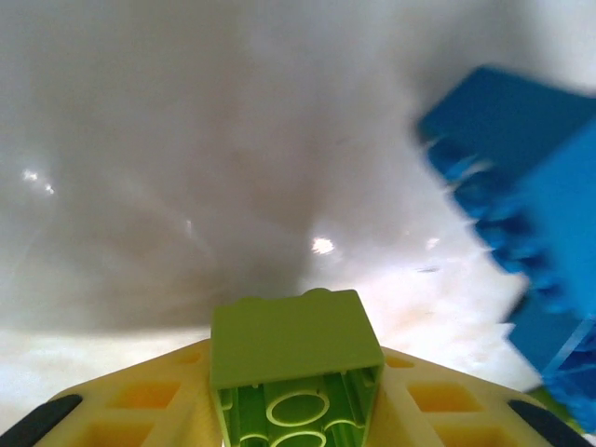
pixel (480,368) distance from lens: 16.5 centimetres.
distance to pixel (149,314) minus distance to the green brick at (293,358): 2.2 centimetres.
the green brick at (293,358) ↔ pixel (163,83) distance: 5.7 centimetres.
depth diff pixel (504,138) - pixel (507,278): -6.4 centimetres.
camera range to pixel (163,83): 6.5 centimetres.
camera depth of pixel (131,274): 8.5 centimetres.
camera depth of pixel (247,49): 6.6 centimetres.
